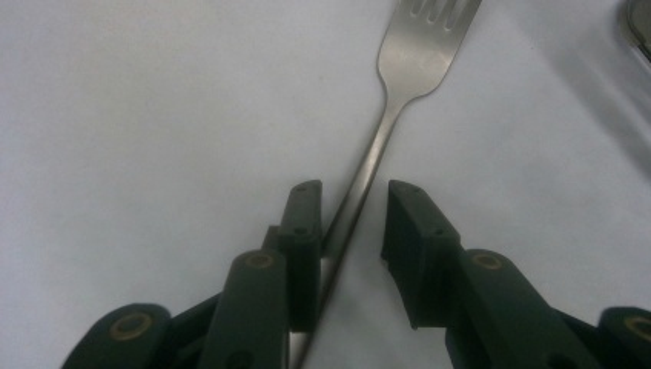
Prompt: quick q: the steel fork at (418,53) under 27 cm from the cam? (Y/N)
Response: Y.

Prompt: The spot at pixel (441,245) is how far from the camera (centimeters)?
Response: Along the camera's viewing axis, the spot at pixel (441,245) is 6.9 cm out.

Prompt: Depth to the spot at pixel (367,148), please. [centimeters]
Response: The camera's distance to the spot at pixel (367,148) comes out to 11.2 cm.

Prompt: Depth to the spot at pixel (327,197), please. [centimeters]
Response: The estimated depth of the spot at pixel (327,197) from the camera is 11.3 cm.

Prompt: How far back from the lens is the spot at pixel (421,74) (centimeters)?
Response: The camera is separated from the spot at pixel (421,74) by 11.1 cm.

Prompt: What's the z-distance of the spot at pixel (237,168) from the camera (centimeters)?
Response: In this image, the depth of the spot at pixel (237,168) is roughly 11.4 cm.

Prompt: What depth would a depth sensor at the camera report for the spot at pixel (72,308) (centimeters)?
Response: The spot at pixel (72,308) sits 11.7 cm from the camera.

